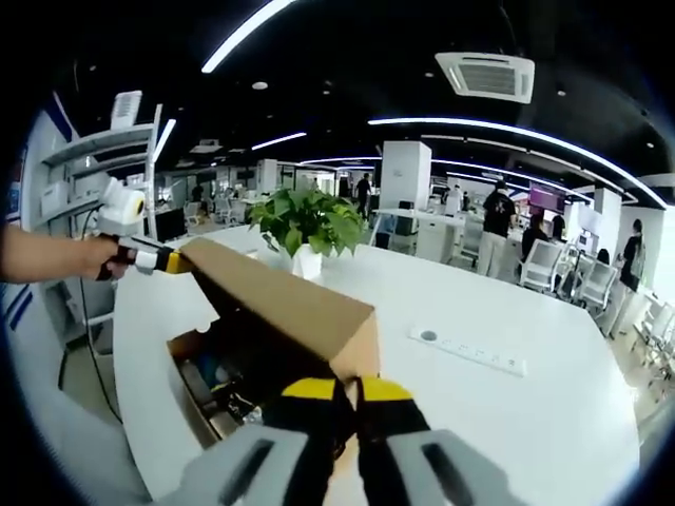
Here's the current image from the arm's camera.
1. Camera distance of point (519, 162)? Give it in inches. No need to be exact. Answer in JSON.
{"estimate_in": 165}
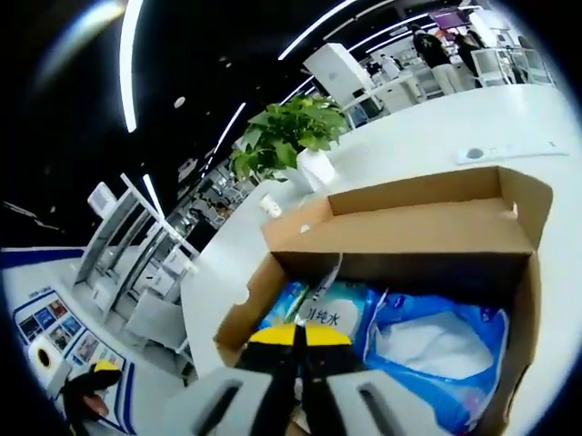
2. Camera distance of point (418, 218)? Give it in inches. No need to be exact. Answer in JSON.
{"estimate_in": 7}
